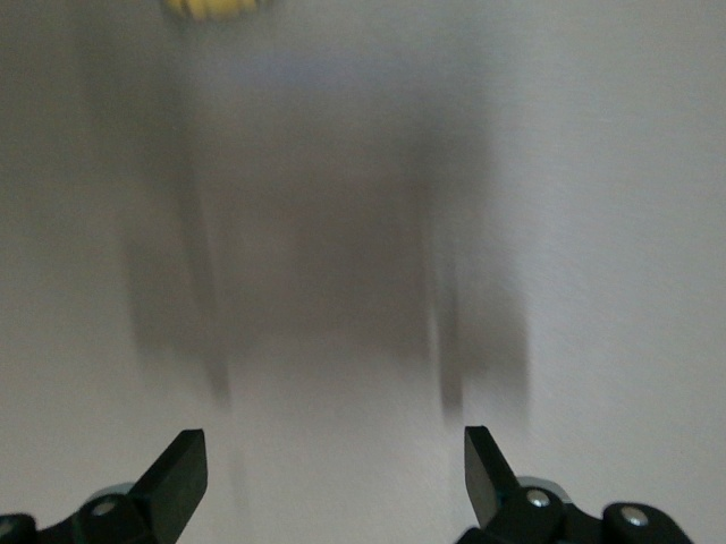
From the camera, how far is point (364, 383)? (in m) I'd estimate 0.168 m.
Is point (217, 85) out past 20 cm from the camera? No.
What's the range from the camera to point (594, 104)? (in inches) Roughly 5.6 in.
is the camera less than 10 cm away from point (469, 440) No.
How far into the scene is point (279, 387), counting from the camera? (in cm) The camera is 17.2 cm from point (279, 387).
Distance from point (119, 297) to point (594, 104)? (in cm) About 18.9 cm, straight-line.
